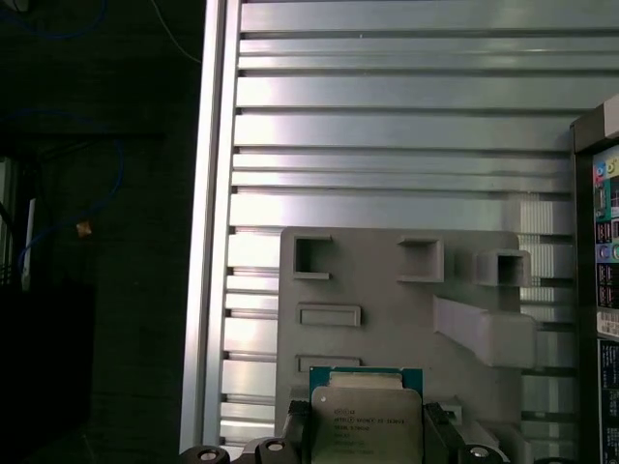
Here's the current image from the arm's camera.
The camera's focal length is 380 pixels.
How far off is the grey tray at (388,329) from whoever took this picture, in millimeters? 345 millimeters
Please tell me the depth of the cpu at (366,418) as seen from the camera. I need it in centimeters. 12.4 centimeters
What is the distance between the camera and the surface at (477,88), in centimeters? 36.0 centimeters
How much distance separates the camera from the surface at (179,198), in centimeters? 120.8 centimeters
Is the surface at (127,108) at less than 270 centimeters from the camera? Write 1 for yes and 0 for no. 1
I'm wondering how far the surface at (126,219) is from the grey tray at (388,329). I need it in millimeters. 1098 millimeters
